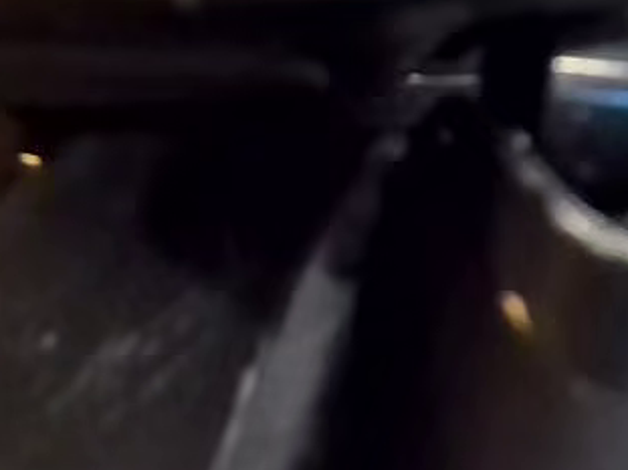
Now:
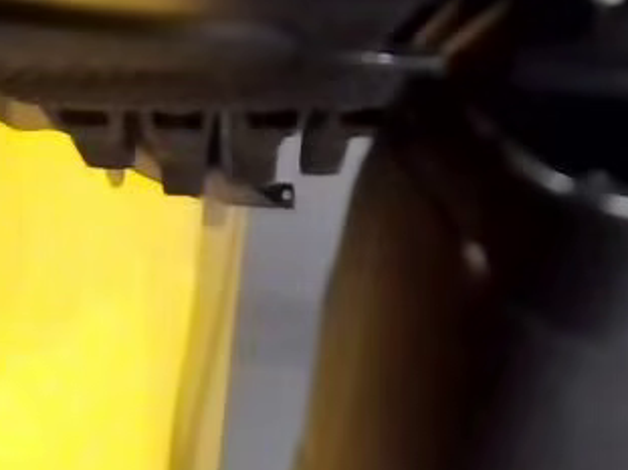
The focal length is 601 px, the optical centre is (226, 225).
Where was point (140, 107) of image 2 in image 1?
moved
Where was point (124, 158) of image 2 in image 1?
moved
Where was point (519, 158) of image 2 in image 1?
on the gripper
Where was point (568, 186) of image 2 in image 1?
on the gripper
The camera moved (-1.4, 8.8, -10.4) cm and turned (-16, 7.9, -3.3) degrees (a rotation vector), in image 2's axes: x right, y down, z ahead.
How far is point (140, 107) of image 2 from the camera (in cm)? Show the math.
Same point in image 1: it moved, so can't triangulate
Estimated depth ~ 6.9 cm
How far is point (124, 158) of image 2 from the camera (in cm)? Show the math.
Same point in image 1: it moved, so can't triangulate
Estimated depth ~ 9.0 cm
